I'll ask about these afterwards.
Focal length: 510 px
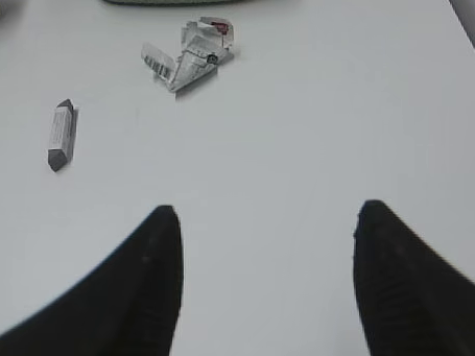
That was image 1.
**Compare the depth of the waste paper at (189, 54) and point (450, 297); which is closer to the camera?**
Point (450, 297)

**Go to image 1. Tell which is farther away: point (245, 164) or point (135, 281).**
Point (245, 164)

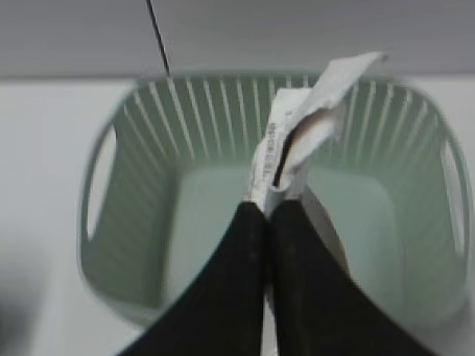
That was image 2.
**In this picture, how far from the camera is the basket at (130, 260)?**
Roughly 30.9 centimeters

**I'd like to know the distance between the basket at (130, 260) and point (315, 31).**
Roughly 22.2 centimeters

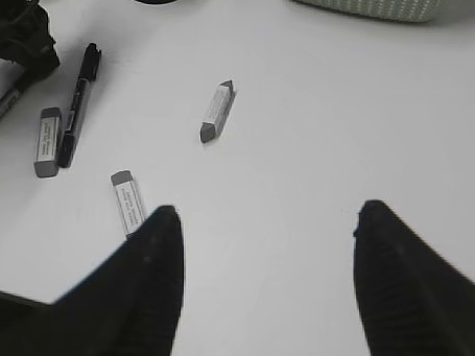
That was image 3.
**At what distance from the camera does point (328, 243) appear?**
Roughly 35.5 centimeters

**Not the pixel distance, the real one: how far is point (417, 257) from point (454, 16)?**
Roughly 47.1 centimeters

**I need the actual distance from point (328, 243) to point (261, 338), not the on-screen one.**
Roughly 7.8 centimeters

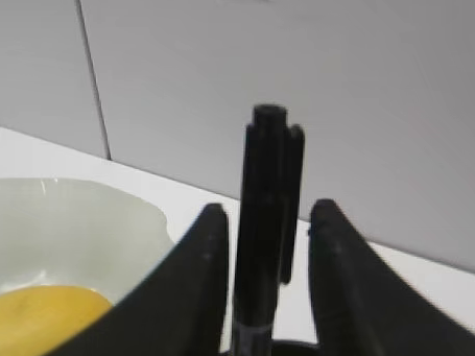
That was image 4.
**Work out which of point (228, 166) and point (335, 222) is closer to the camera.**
Point (335, 222)

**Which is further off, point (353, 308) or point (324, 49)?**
Point (324, 49)

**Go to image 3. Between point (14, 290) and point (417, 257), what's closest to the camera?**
Point (417, 257)

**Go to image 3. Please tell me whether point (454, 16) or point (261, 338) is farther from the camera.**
Point (454, 16)

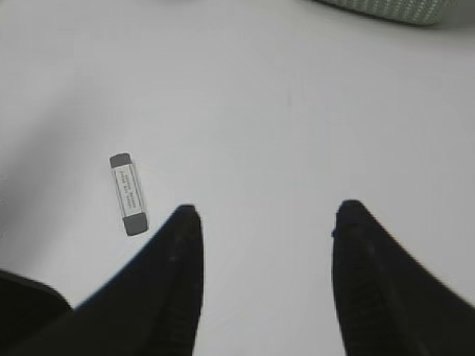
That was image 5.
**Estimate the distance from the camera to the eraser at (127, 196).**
Roughly 37.6 centimeters

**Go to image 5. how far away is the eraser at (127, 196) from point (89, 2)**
Roughly 22.3 centimeters

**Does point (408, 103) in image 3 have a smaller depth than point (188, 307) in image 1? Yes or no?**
No

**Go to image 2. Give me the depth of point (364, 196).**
Roughly 35.2 centimeters

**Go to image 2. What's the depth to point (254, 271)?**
Roughly 9.0 centimeters

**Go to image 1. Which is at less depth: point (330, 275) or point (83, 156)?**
Point (330, 275)

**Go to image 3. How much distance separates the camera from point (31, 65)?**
Roughly 44.3 centimeters

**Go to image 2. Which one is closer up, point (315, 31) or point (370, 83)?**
Point (370, 83)

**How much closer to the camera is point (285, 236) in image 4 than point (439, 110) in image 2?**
17.1 centimeters

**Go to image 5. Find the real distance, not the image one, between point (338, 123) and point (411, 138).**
Roughly 6.1 centimeters

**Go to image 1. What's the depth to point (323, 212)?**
Roughly 36.9 centimeters

